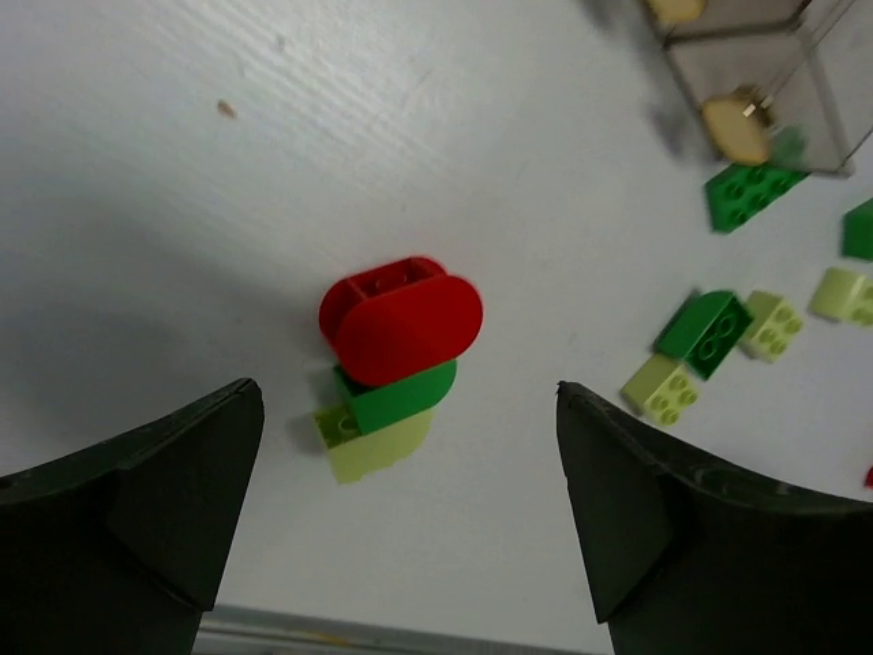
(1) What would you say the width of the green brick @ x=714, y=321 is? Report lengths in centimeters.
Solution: 5.0 cm
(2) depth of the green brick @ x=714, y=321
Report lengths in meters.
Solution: 0.298 m
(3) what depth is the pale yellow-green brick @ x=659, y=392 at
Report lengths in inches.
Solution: 12.2 in
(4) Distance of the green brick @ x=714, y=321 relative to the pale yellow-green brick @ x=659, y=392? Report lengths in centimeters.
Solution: 5.0 cm
